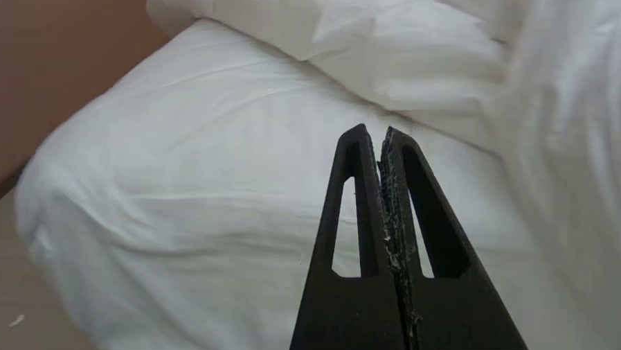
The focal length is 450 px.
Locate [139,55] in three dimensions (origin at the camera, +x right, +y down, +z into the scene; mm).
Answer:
(-733, -516, 1961)

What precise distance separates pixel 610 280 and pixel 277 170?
26.7cm

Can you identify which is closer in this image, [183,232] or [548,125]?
[548,125]

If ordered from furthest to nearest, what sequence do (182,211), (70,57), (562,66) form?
(70,57), (182,211), (562,66)

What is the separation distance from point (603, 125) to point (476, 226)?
0.14 metres

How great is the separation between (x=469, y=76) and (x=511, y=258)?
15.8 centimetres

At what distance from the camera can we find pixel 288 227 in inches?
15.28

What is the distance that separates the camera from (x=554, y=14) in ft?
0.92

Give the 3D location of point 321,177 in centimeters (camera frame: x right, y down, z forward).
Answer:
(1.0, 0.2, 38.9)

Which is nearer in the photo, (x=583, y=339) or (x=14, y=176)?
(x=583, y=339)

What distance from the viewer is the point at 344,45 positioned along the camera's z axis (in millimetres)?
443

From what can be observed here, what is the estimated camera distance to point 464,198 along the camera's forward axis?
1.188 ft

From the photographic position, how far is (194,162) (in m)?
0.42

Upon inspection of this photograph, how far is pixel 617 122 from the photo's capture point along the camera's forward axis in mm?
235

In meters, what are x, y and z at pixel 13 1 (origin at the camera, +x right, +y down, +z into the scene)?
(-0.843, -0.494, 1.316)

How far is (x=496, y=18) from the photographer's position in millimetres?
370

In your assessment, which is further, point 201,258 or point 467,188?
point 201,258

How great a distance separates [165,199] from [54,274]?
0.518 ft

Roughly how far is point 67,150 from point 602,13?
45.9 centimetres

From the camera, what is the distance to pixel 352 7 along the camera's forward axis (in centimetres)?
45.3

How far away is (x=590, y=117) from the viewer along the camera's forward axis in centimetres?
25.1

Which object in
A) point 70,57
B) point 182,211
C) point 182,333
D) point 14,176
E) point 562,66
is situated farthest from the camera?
point 70,57

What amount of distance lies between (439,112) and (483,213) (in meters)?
0.10
